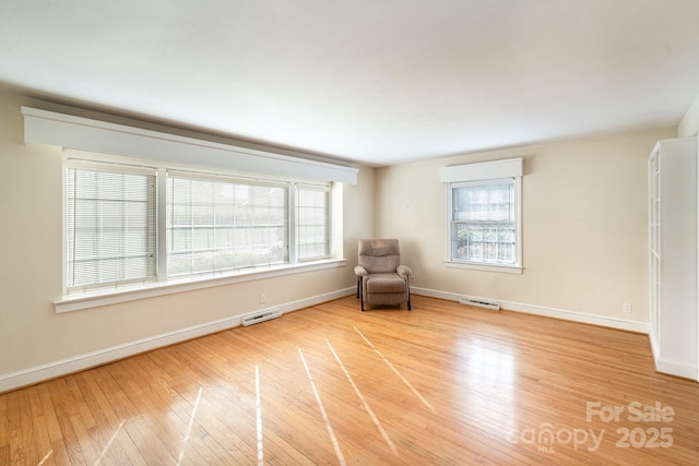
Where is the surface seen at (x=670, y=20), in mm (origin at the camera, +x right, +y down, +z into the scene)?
(1620, -1076, 1562)

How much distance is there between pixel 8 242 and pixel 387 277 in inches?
158

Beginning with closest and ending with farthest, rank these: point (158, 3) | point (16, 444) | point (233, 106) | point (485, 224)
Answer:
point (158, 3) → point (16, 444) → point (233, 106) → point (485, 224)

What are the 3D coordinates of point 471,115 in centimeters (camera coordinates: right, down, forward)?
(119, -115, 301)

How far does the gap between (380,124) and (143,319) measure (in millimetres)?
3169

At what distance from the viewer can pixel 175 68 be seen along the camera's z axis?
80.8 inches

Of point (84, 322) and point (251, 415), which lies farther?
point (84, 322)

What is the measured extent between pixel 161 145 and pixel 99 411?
93.7 inches

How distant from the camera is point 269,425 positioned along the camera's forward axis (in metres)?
2.01

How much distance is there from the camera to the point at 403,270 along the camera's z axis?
4699 millimetres

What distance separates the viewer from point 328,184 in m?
5.39

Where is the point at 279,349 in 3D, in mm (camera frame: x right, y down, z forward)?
(-730, 1211, 3203)

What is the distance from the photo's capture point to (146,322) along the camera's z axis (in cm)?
317

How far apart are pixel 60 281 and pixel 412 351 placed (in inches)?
129

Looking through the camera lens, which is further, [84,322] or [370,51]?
[84,322]

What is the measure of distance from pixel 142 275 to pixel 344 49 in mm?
3036

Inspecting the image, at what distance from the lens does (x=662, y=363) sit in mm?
2668

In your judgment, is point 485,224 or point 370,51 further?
point 485,224

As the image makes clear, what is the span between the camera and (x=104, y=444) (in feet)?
6.04

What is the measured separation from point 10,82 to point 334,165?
11.6 feet

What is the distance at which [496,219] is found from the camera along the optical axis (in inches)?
182

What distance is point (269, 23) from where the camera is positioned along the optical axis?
5.19ft

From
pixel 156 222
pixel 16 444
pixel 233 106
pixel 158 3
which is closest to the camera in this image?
pixel 158 3
